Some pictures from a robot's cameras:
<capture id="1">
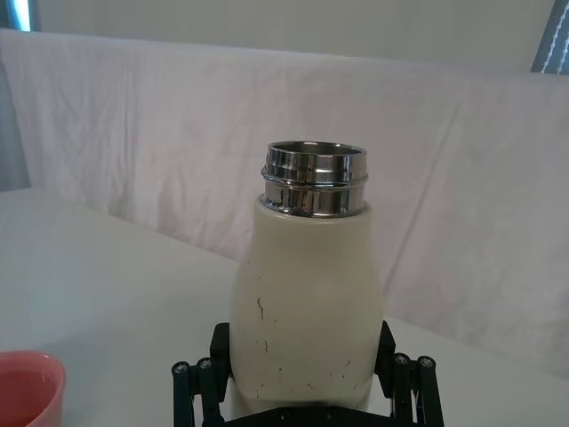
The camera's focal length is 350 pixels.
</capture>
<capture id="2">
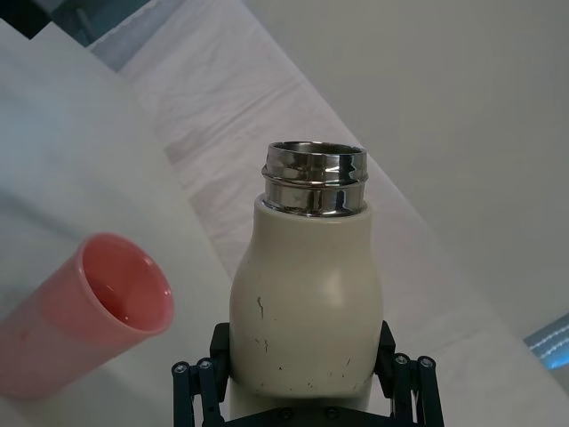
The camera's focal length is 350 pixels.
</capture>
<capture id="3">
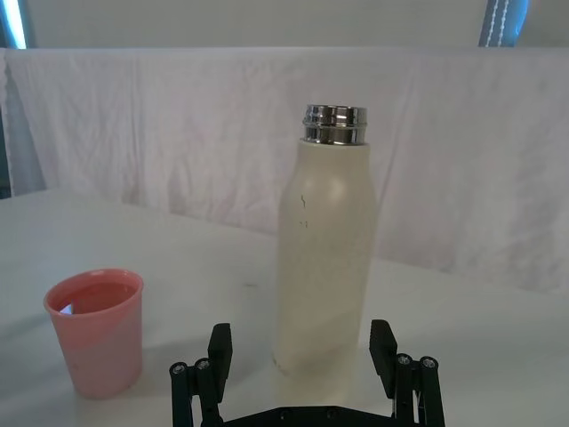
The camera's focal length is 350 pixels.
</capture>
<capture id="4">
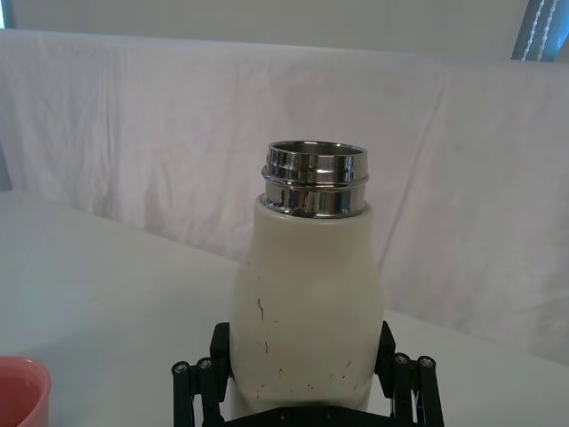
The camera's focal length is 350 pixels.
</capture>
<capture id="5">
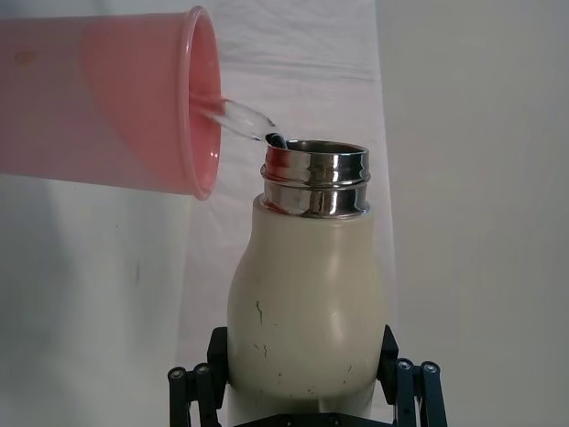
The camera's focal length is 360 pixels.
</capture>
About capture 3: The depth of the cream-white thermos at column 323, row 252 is 22 cm.
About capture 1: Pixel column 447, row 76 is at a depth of 40 cm.
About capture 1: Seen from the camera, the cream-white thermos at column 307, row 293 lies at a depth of 13 cm.
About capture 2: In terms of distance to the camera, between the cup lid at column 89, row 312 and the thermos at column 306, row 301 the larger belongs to the cup lid.
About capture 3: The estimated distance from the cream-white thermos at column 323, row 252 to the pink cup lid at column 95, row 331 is 17 cm.
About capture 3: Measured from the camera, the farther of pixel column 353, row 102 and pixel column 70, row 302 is pixel column 353, row 102.
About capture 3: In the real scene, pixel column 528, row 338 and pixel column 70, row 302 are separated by 43 cm, point to point.
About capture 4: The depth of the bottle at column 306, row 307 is 13 cm.
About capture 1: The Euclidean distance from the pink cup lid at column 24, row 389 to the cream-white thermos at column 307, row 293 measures 19 cm.
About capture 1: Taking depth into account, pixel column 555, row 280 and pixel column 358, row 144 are 28 cm apart.
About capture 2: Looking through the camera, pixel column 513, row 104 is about 75 cm away.
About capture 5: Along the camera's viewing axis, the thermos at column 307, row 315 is 13 cm out.
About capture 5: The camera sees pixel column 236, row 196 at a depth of 56 cm.
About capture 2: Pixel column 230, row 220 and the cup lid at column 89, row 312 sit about 49 cm from each other.
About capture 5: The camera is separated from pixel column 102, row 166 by 12 cm.
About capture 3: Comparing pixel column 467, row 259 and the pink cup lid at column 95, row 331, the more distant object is pixel column 467, row 259.
